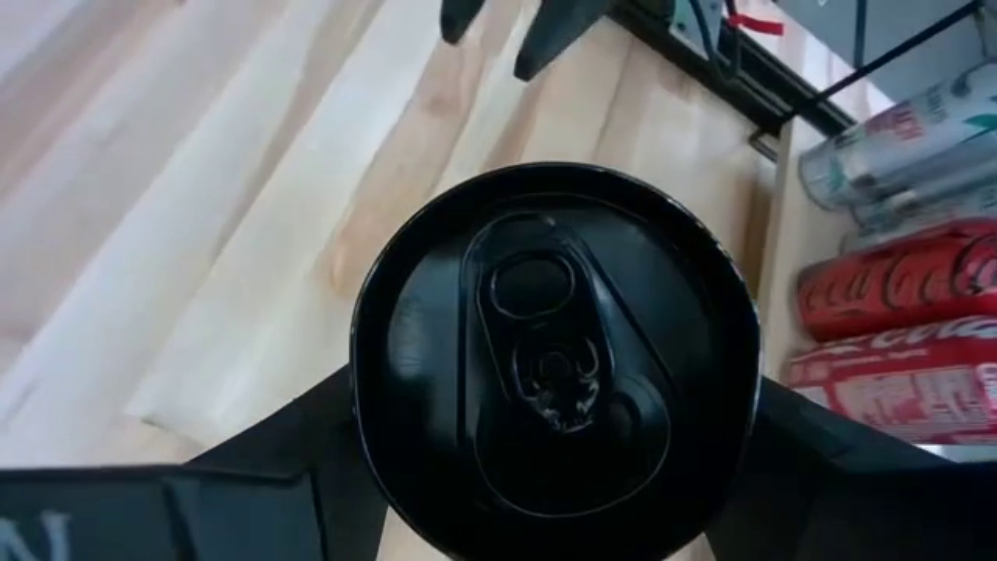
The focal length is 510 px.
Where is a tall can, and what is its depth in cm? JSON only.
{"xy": [852, 164], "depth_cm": 38.1}
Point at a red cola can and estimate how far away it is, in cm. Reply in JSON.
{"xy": [915, 281], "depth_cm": 29.5}
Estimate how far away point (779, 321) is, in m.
0.359
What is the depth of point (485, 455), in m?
0.066
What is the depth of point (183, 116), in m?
0.275
